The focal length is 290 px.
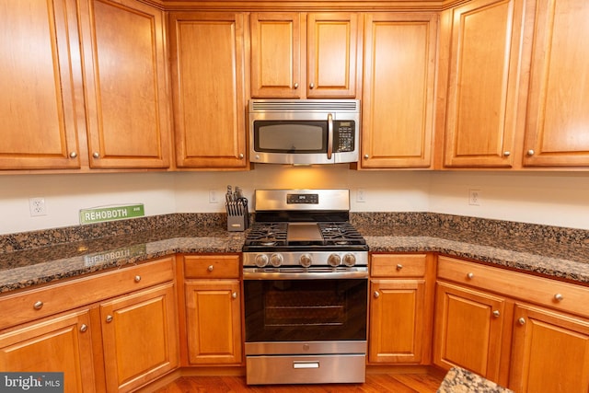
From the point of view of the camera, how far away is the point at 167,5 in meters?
1.80

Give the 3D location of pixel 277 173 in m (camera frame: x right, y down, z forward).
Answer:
(-0.13, -0.18, 2.26)

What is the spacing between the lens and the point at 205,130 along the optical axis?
191 centimetres

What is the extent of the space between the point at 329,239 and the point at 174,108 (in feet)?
4.33

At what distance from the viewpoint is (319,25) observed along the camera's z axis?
1.84 m

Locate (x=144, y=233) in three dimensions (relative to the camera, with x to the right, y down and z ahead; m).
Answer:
(-1.07, 0.26, 2.04)

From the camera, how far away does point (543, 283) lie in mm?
1344

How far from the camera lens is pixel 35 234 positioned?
1.67 meters

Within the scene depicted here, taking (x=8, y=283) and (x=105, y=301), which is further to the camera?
(x=105, y=301)

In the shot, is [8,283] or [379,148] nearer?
[8,283]

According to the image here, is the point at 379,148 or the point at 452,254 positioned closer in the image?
the point at 452,254

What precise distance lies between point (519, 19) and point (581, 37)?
0.96ft

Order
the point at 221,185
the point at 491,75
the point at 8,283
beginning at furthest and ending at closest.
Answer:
the point at 221,185 > the point at 491,75 > the point at 8,283

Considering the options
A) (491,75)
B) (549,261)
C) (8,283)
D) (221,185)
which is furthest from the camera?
(221,185)

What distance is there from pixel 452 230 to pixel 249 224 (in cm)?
150

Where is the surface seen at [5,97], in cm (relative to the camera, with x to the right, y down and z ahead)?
(-132, -46, 131)

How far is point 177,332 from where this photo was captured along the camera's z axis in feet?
5.74

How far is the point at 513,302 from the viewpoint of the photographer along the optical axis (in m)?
1.45

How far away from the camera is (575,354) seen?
1296mm

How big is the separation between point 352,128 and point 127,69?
4.59 feet

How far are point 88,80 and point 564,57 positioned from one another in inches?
97.2

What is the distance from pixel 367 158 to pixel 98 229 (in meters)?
1.86

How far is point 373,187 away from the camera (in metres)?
2.28
